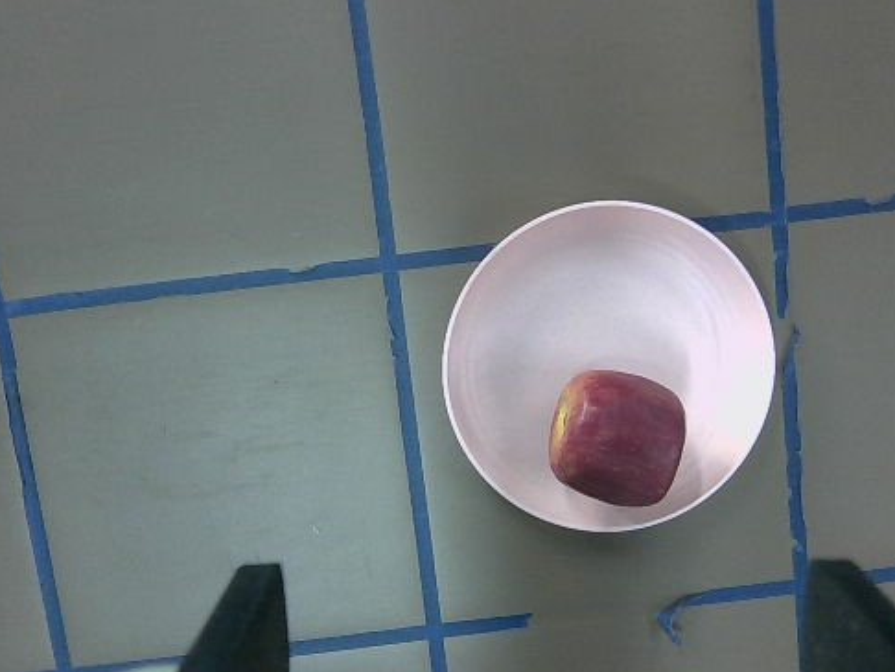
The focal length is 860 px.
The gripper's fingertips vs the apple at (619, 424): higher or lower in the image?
lower
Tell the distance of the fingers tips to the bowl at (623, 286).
37.8 cm
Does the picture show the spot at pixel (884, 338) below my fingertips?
no
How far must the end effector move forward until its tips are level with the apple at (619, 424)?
29.6 cm
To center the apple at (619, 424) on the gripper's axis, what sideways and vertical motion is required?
right 5.6 cm; down 4.9 cm
